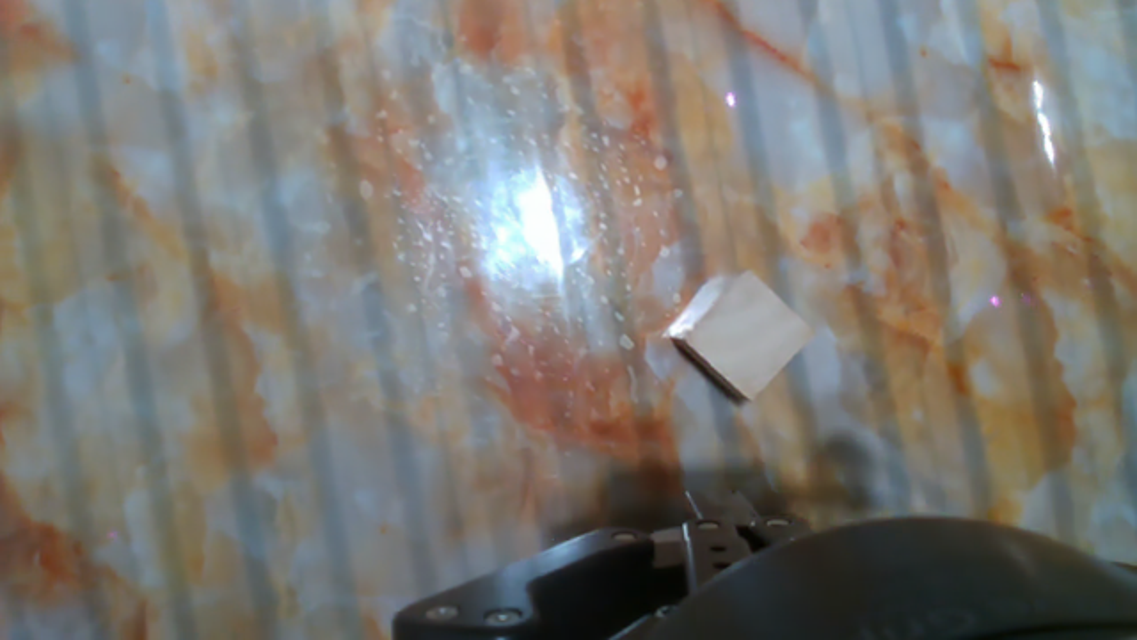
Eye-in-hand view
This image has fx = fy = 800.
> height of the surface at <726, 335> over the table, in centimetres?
4.9 cm
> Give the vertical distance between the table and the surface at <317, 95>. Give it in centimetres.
0.0 cm
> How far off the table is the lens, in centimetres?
45.4 cm
